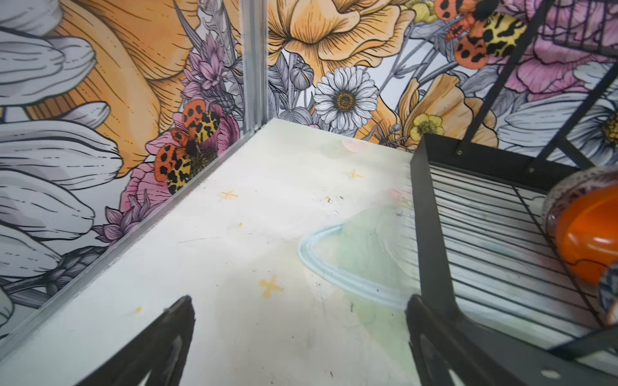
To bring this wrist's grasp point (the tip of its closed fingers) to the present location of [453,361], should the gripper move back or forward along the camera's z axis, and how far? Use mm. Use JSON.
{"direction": "back", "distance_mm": 23}

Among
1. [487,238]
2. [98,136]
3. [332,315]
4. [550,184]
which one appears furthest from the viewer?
[550,184]

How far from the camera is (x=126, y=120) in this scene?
25.1 cm

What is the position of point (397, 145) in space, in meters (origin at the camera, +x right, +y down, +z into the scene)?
(0.204, -0.081, 0.459)

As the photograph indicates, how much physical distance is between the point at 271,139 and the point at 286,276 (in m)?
0.27

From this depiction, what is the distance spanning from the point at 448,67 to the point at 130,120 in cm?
47.2

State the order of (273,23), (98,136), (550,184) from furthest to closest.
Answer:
(273,23)
(550,184)
(98,136)

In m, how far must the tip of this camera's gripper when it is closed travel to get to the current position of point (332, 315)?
0.12

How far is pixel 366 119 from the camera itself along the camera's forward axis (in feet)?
1.48

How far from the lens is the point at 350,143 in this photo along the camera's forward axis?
43.9 cm

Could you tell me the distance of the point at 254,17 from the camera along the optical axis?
1.285ft

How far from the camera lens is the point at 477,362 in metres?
0.06

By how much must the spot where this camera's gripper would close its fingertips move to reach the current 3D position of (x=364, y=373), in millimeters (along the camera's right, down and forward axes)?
(50, 85, 74)

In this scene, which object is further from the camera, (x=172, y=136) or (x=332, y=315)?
(x=172, y=136)

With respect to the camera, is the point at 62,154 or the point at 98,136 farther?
the point at 98,136

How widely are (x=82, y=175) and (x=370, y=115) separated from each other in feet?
1.47

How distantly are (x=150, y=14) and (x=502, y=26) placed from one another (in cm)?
46.9

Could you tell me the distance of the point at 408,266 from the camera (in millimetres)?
240

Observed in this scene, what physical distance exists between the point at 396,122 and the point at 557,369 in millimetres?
379

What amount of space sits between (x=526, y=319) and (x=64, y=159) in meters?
0.47

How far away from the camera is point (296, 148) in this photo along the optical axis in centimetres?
40.4

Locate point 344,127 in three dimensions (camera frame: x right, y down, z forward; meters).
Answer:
(0.095, -0.120, 0.478)

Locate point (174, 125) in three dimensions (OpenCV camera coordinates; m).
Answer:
(-0.184, -0.082, 0.316)

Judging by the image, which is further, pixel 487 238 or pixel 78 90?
pixel 487 238

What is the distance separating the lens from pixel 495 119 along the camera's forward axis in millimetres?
378

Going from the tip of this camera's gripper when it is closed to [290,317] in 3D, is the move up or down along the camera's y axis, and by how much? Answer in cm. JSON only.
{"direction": "down", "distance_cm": 5.8}

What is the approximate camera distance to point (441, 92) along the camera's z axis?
38.3 centimetres
